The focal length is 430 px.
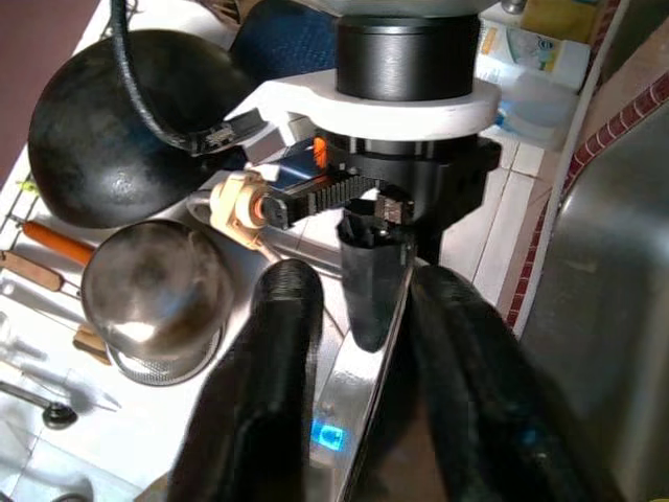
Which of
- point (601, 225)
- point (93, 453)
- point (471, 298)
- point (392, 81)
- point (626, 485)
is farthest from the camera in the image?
point (93, 453)

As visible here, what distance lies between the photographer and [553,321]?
443 mm

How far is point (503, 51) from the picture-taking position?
1.782 feet

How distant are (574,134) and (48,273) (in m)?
0.70

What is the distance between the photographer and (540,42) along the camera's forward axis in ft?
1.78

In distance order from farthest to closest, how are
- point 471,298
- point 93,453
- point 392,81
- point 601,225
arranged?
point 93,453, point 601,225, point 392,81, point 471,298

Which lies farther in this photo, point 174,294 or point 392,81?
point 174,294

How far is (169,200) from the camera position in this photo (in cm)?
46.7

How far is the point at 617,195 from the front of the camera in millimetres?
431

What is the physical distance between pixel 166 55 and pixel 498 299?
49.9 centimetres

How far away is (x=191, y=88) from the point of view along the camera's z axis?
0.47 meters

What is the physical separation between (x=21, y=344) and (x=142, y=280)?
0.29 metres

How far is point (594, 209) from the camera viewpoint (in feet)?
1.47

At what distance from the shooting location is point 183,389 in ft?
1.86

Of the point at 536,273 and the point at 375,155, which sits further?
the point at 536,273

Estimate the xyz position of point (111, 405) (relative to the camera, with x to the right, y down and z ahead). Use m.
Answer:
(-0.311, 0.209, 0.573)

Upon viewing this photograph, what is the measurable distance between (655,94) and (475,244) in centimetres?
27.7

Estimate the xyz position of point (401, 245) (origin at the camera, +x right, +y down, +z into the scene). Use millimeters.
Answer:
(23, -3, 151)

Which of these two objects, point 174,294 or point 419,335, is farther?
point 174,294

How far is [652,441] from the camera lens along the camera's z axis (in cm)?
39.3

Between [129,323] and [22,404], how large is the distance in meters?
0.28

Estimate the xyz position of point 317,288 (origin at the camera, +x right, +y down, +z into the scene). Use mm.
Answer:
(-4, 7, 87)

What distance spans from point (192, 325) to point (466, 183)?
41.2 centimetres
